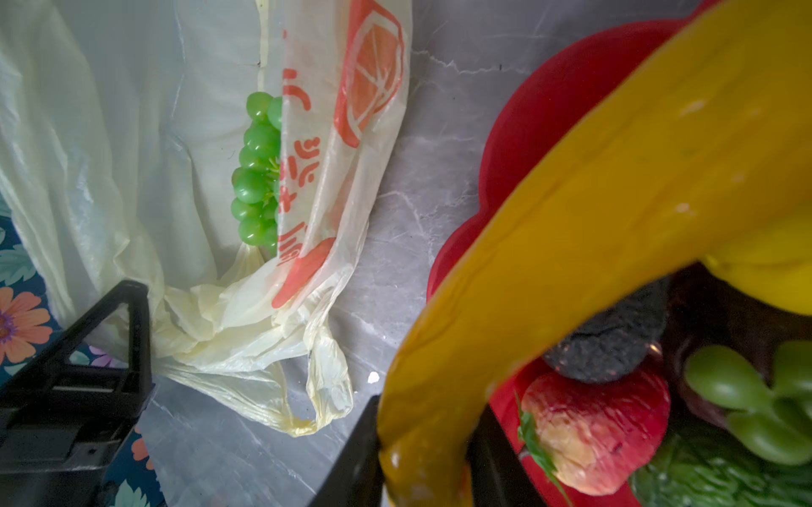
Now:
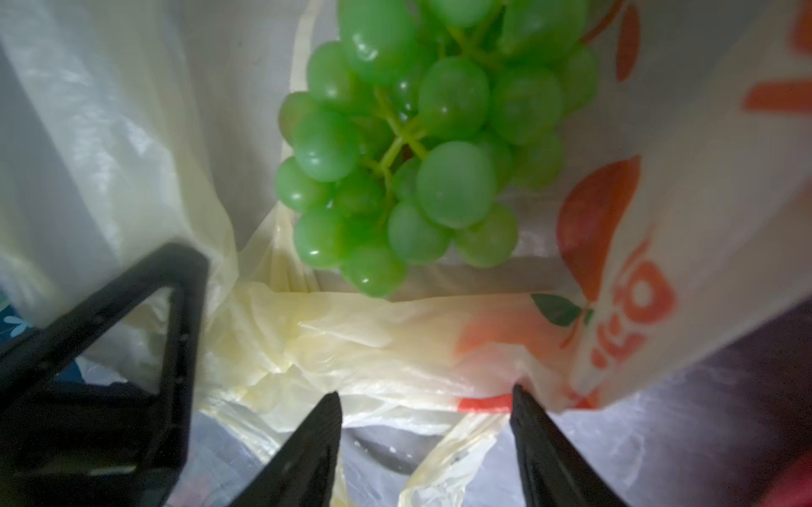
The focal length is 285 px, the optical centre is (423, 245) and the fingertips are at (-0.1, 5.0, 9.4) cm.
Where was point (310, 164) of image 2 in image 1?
[242, 195]
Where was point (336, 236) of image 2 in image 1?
[259, 229]
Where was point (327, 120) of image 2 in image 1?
[249, 176]
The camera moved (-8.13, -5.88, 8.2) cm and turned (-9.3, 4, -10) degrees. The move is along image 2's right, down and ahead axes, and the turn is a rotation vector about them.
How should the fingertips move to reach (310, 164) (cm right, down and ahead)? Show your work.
Match in image 1: (242, 195)
Lens distortion: small
With the camera's turn undone = (242, 195) rotated by (9.3, -4, 10) degrees = (219, 105)
Shift in x = 219 − 310 = -91 px
Pixels from centre = 219 − 423 = -204 px
Depth = (focal length × move right − pixels from centre × move ahead) ÷ shift = (285 × (-8.13) − (-204) × 8.2) ÷ (-91) = (-2317.05 − (-1672.8)) ÷ (-91) = -644.25 ÷ (-91) = 7.1 cm
Right of the camera = (x − centre x) × depth ÷ focal length = (310 − 423) × 7.1 ÷ 285 = -2.8 cm
Down from the camera = (y − centre y) × depth ÷ focal length = (164 − 245) × 7.1 ÷ 285 = -2.0 cm
Offset = (right, down, depth) − fingertips = (-2.8, -2.0, 7.1) − (-0.1, 5.0, 9.4) = (-2.7, -7.0, -2.3) cm
Between the fingers? no
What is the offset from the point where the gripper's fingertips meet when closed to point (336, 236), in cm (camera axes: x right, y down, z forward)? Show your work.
Match in image 1: (259, 229)
Lens distortion: small
With the camera's turn undone = (259, 229) rotated by (9.3, -4, 10) degrees = (236, 148)
Shift in x = 236 − 336 = -100 px
Pixels from centre = 236 − 423 = -187 px
Depth = (focal length × move right − pixels from centre × move ahead) ÷ shift = (285 × (-8.13) − (-187) × 8.2) ÷ (-100) = (-2317.05 − (-1533.4)) ÷ (-100) = -783.65 ÷ (-100) = 7.8 cm
Right of the camera = (x − centre x) × depth ÷ focal length = (336 − 423) × 7.8 ÷ 285 = -2.4 cm
Down from the camera = (y − centre y) × depth ÷ focal length = (236 − 245) × 7.8 ÷ 285 = -0.2 cm
Offset = (right, down, depth) − fingertips = (-2.4, -0.2, 7.8) − (-0.1, 5.0, 9.4) = (-2.3, -5.2, -1.6) cm
Between the fingers? no
